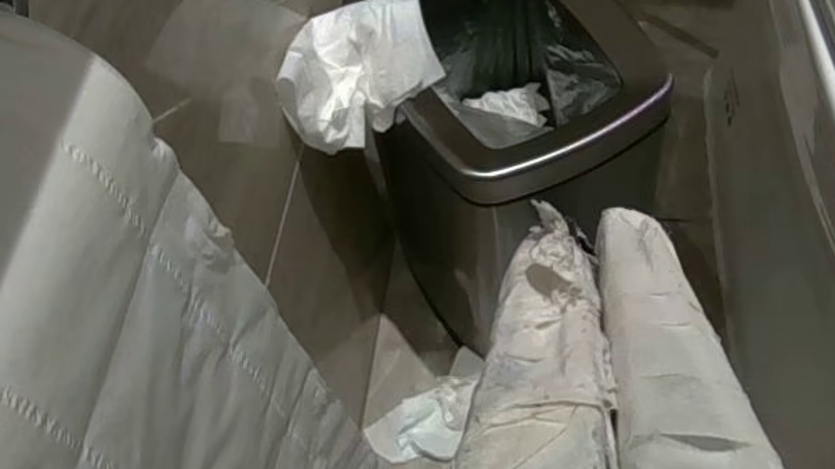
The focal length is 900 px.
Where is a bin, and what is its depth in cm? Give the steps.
Position in the image: (524, 18)
Edge pixels: (381, 186), (655, 50)
Apparent size = √((655 − 381)² + (186 − 50)²) = 306 px
Actual size ≈ 22.0 cm
Depth = focal length × actual size ÷ apparent size = 900 × 22.0 ÷ 306 = 64.7 cm
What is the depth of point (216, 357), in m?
0.252
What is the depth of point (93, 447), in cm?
19.6
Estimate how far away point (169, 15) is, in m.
0.406
